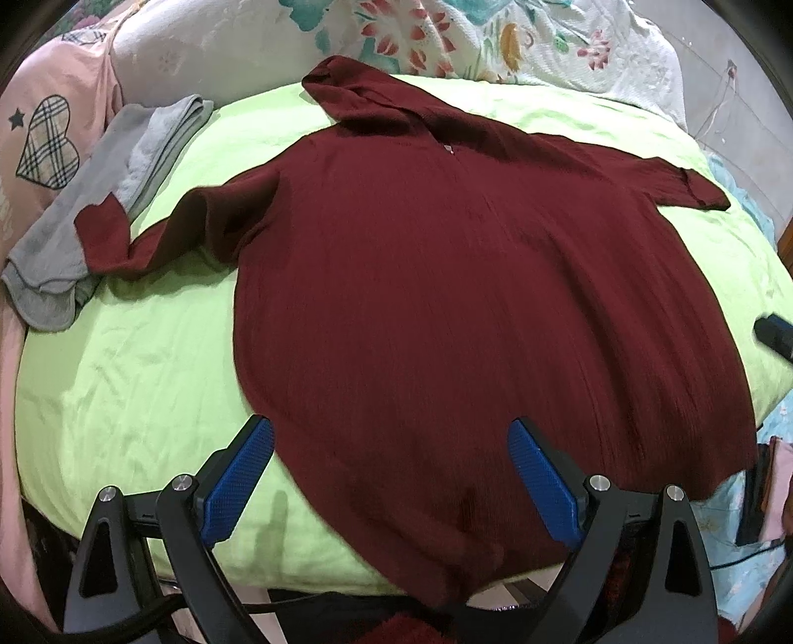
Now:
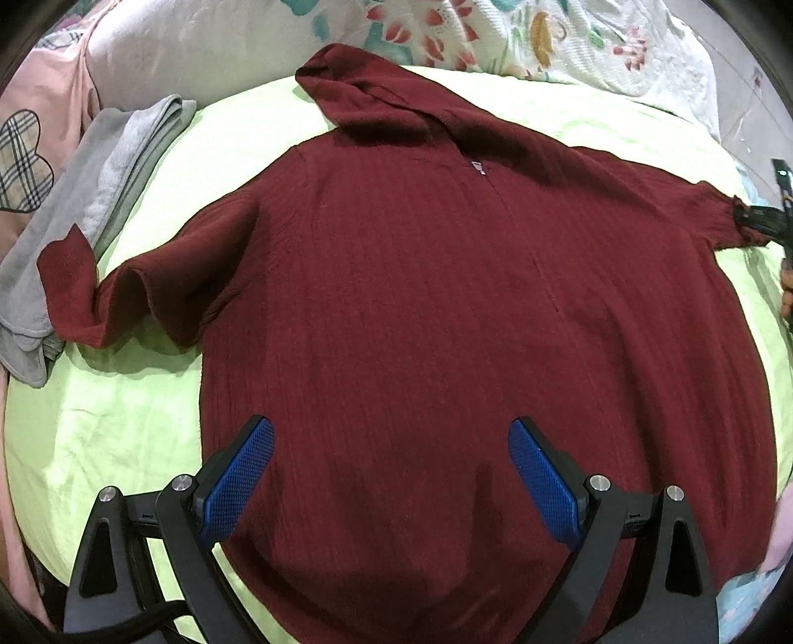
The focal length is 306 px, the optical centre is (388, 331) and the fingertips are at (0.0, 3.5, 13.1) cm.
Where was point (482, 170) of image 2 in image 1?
[452, 151]
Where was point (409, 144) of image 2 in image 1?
[395, 134]
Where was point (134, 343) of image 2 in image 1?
[171, 274]
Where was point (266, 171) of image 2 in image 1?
[282, 153]
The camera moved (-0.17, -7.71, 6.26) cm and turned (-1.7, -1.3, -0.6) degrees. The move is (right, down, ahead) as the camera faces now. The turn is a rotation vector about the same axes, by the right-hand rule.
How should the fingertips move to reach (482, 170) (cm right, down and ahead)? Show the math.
Match in image 1: (452, 151)
Lens distortion: too large to triangulate
Estimated depth ≈ 25.2 cm
Right of the camera ≈ 8.9 cm
Down from the camera ≈ -15.2 cm
From the fingertips = (right, down, depth) − fingertips = (8.9, -15.2, 25.2) − (0.0, 3.5, 13.1) = (8.9, -18.7, 12.1) cm
Would closing now pinch that exact spot? no
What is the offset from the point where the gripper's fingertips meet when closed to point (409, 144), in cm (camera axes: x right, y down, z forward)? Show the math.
Match in image 1: (395, 134)
Lens distortion: too large to triangulate
Estimated depth ≈ 26.8 cm
Right of the camera ≈ 2.1 cm
Down from the camera ≈ -18.9 cm
From the fingertips = (right, down, depth) − fingertips = (2.1, -18.9, 26.8) − (0.0, 3.5, 13.1) = (2.1, -22.4, 13.7) cm
Would closing now pinch that exact spot? no
